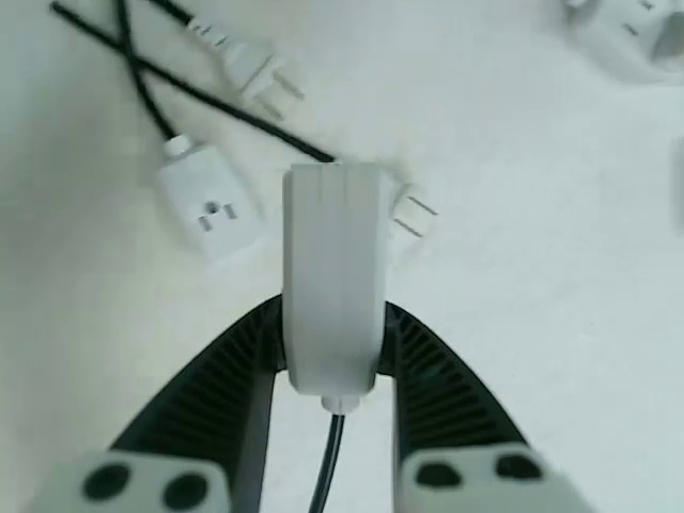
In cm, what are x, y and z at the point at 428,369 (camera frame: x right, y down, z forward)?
(1.9, 2.5, 10.2)

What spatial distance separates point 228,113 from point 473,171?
4.63 inches

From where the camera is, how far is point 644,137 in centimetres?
23.7

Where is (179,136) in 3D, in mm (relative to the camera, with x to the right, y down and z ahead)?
(-69, -50, 215)

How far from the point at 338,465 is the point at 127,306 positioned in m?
0.138

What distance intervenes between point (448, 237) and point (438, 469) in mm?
174

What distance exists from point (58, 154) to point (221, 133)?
70mm

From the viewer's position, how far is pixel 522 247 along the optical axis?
245 mm

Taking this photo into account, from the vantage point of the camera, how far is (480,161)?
23.3 centimetres

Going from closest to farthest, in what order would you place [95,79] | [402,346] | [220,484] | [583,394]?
1. [220,484]
2. [402,346]
3. [95,79]
4. [583,394]

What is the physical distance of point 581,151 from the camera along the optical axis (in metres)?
0.235

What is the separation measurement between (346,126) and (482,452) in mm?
171

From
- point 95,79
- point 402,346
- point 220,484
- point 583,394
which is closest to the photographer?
point 220,484

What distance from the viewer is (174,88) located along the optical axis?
0.210 metres

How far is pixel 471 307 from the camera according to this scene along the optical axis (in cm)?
25.0

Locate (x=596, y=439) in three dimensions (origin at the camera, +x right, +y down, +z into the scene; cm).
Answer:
(14.8, 10.8, 27.7)

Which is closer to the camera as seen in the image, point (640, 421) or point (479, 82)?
point (479, 82)

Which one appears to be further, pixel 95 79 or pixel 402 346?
pixel 95 79

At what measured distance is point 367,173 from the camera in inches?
4.22

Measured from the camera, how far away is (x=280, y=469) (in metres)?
0.260

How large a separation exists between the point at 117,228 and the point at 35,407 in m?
0.100

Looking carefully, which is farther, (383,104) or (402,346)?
(383,104)

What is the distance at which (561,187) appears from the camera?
9.40 inches
